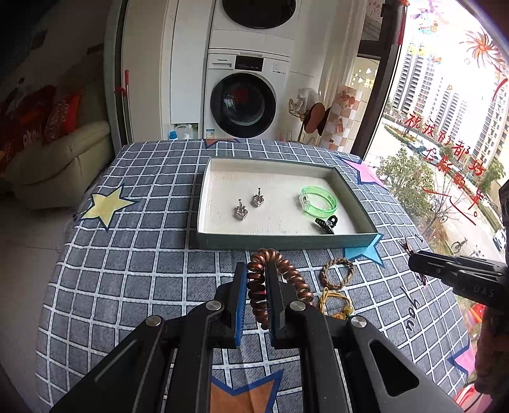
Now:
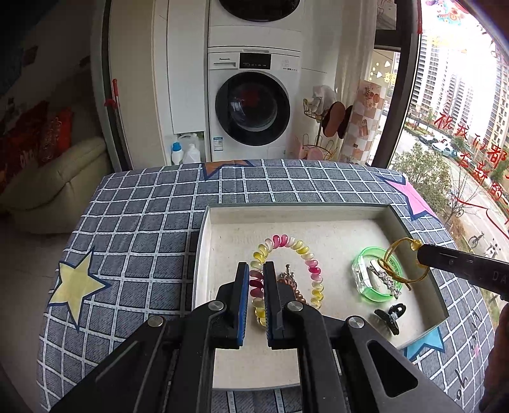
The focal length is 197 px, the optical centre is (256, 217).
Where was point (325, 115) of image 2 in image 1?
[307, 114]
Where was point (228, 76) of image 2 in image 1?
[224, 75]
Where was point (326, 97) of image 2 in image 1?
[309, 98]
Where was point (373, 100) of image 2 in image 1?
[349, 102]
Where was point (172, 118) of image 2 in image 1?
[171, 109]
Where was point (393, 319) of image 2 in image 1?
[328, 224]
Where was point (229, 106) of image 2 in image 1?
[222, 102]
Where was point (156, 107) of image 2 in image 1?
[160, 98]
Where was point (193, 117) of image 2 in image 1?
[190, 109]
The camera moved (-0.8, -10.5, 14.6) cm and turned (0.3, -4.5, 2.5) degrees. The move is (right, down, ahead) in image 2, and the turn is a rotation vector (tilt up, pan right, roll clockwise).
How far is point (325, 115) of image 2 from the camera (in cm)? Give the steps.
Match in image 1: (307, 114)
Lens distortion: too large to triangulate
Estimated depth ≈ 106.2 cm
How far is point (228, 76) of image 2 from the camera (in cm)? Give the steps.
Match in image 1: (224, 75)
Lens distortion: too large to triangulate
Estimated depth ≈ 99.8 cm
